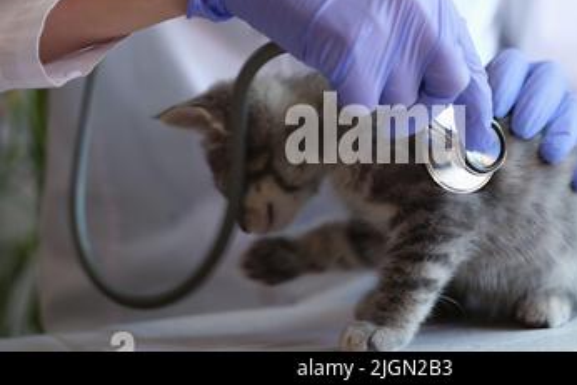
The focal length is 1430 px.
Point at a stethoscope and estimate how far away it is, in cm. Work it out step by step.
Position in the image: (437, 167)
Edge pixels: (70, 217), (504, 137)
Span in the image = sqrt((504 - 70)^2 + (217 - 137)^2) = 441 px
True span ≈ 24.3 cm
Distance from the camera = focal length * true span / span in the image = 1430 * 24.3 / 441 = 78.8 cm
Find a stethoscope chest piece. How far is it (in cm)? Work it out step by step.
Position in the image: (459, 159)
Edge pixels: (422, 142), (494, 174)
Span in the image = sqrt((494 - 422)^2 + (174 - 142)^2) = 79 px
True span ≈ 4.2 cm
Distance from the camera = focal length * true span / span in the image = 1430 * 4.2 / 79 = 76.0 cm
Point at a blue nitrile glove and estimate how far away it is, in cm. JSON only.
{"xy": [546, 112], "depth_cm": 82.3}
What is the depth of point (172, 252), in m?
0.994
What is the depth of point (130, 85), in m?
1.012
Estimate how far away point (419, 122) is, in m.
0.771
